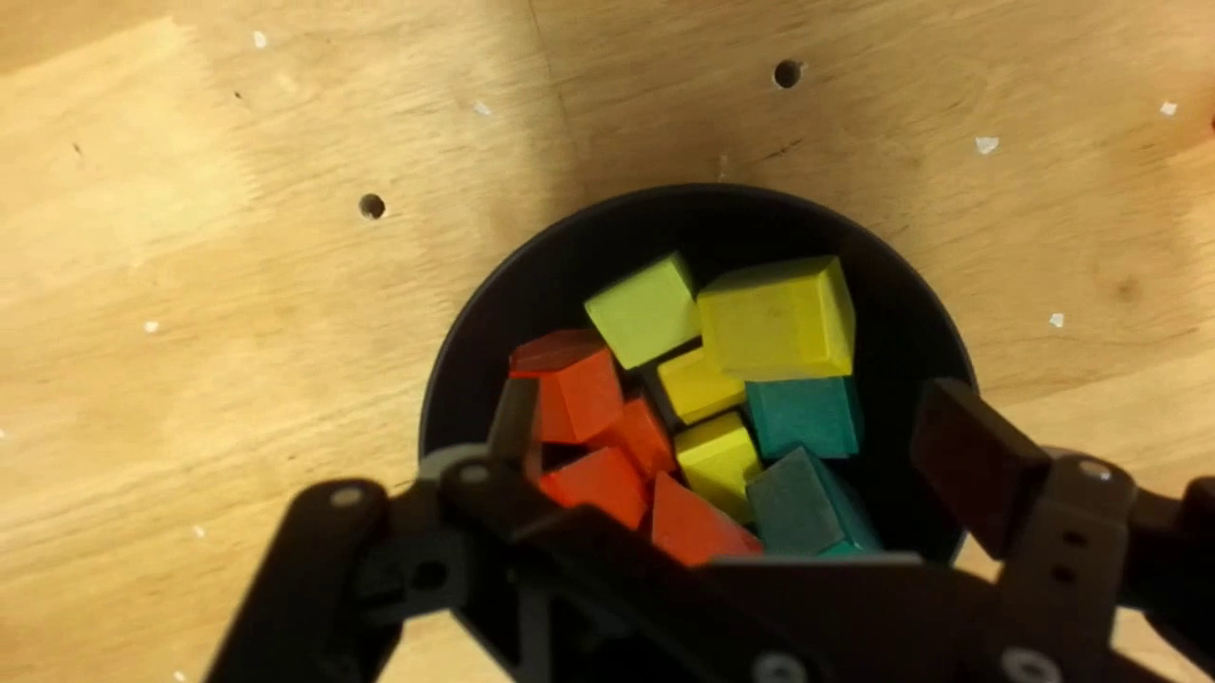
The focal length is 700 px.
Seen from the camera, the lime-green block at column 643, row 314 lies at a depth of 22.8cm.
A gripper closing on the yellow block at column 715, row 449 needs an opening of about 2.6cm.
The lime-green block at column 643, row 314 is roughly 3.3cm across.
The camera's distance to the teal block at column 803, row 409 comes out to 23.8cm.
